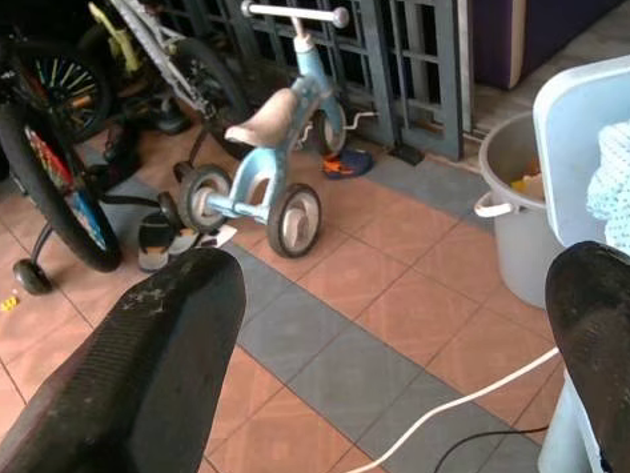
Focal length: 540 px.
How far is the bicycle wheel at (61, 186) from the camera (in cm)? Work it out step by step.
Real size: about 40.5 cm
Edge pixels: (4, 105), (116, 265)
Size in pixels = sqrt((116 - 4)^2 + (265 - 105)^2) = 195 px
Depth = focal length * real size / size in pixels = 540 * 40.5 / 195 = 112.2 cm
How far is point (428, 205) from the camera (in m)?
1.29
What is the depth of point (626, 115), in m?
0.47
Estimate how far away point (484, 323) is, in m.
1.04
